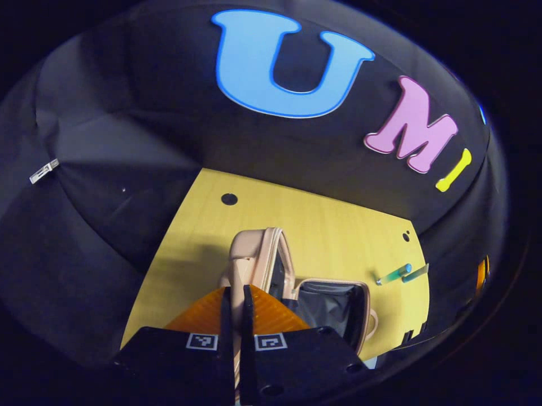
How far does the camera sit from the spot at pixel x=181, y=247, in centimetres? 40.3 cm.
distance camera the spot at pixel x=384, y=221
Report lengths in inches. 29.7 in.
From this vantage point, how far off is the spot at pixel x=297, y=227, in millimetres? 574 mm.
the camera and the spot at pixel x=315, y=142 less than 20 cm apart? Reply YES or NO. NO.
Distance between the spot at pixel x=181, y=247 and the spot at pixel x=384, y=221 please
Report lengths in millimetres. 858 mm.
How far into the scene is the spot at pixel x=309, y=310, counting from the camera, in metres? 0.369 m.
